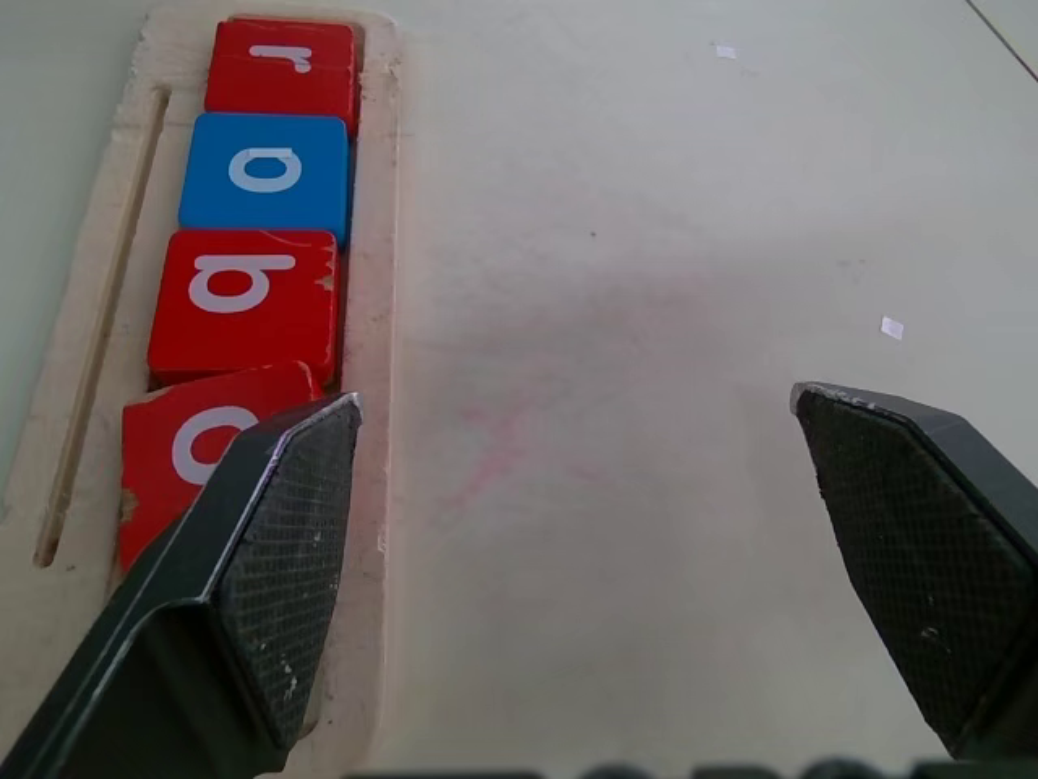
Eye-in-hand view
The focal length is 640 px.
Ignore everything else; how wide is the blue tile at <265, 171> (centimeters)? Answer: 3.2 cm.
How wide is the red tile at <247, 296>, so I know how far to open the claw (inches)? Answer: 1.2 in.
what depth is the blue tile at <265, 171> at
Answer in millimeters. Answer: 130 mm.
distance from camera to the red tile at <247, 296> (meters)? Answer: 0.116 m.
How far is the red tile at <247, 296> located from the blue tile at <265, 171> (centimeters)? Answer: 3.1 cm.
